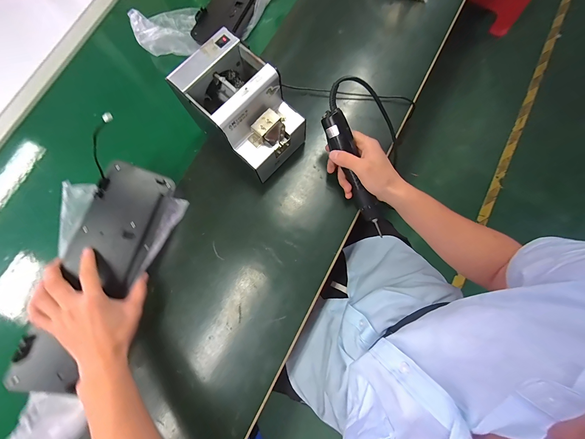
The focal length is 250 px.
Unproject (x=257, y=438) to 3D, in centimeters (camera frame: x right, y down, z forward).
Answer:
(-14.0, 86.6, 100.5)

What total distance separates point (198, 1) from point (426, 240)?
0.93 meters

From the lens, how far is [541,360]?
0.698 feet

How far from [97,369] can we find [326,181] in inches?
18.15

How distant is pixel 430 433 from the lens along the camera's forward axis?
9.17 inches

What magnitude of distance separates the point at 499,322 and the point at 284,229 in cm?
32.8

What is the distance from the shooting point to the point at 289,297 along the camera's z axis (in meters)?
0.46

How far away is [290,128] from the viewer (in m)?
0.44

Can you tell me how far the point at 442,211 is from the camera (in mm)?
430

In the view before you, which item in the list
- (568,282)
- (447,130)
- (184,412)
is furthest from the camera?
(447,130)

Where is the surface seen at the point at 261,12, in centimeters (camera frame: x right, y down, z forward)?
(-6.9, -46.0, 56.3)

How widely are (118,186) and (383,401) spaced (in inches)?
19.96

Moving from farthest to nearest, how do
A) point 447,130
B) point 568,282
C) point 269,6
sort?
point 447,130 → point 269,6 → point 568,282

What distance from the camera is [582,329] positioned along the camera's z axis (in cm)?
20.6

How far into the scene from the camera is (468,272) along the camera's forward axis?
0.45 meters

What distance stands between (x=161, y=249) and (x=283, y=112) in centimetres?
32.4

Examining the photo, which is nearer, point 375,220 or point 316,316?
point 375,220

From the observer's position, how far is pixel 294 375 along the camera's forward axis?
1.768ft

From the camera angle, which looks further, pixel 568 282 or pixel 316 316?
pixel 316 316

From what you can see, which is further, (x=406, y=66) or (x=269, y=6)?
(x=269, y=6)

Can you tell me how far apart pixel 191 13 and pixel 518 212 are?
1.62 metres

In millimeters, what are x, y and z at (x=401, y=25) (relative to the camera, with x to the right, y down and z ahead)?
(245, -438, 572)

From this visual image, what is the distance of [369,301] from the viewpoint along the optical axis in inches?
18.93
